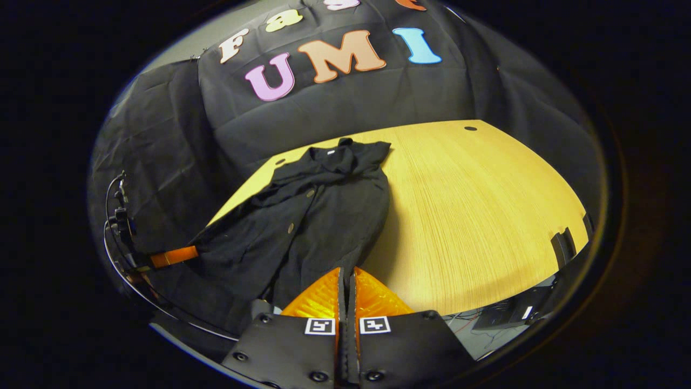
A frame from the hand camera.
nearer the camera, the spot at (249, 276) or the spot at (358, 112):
the spot at (249, 276)
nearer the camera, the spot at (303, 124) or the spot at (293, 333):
the spot at (293, 333)
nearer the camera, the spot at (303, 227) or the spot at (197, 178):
the spot at (303, 227)
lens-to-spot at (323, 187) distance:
38.6 centimetres
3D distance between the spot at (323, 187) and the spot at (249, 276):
25.6 centimetres
